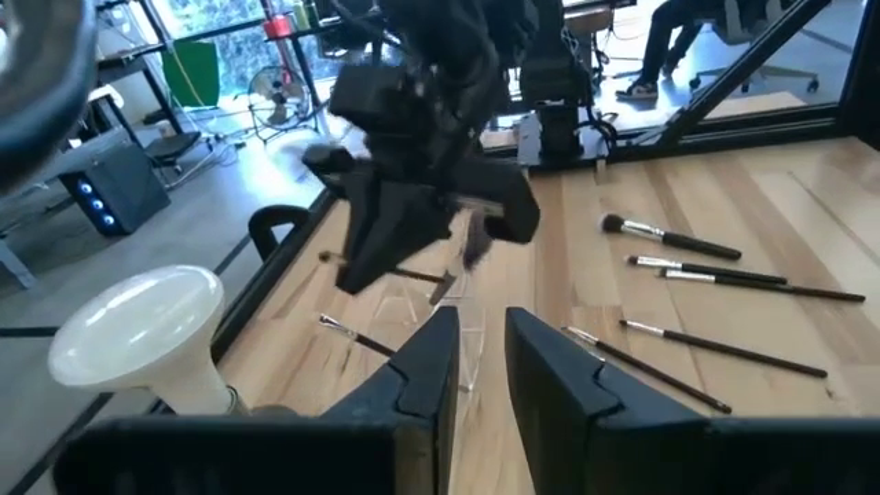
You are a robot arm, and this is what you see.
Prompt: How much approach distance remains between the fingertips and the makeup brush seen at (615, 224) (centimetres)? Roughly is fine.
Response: 38 cm

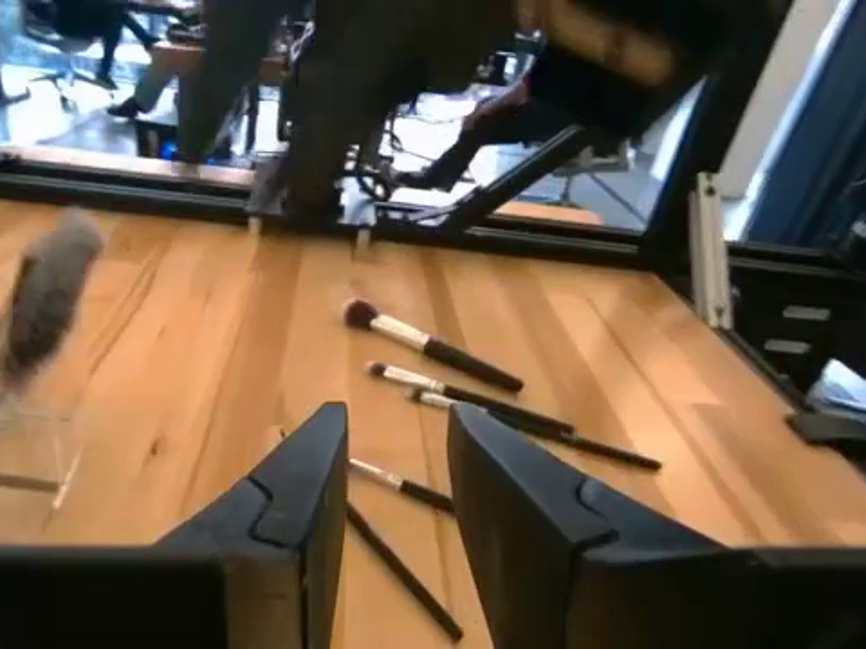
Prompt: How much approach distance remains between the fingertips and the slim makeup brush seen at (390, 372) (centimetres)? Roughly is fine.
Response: 26 cm

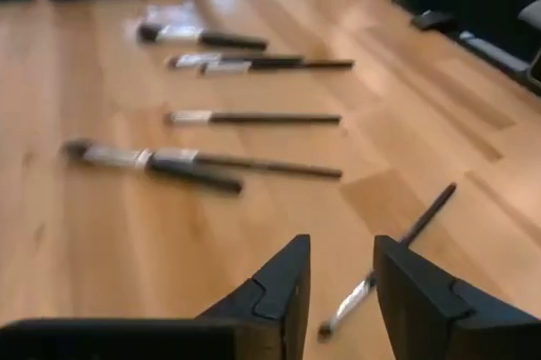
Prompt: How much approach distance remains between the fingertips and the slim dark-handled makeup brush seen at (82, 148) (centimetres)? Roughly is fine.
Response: 14 cm

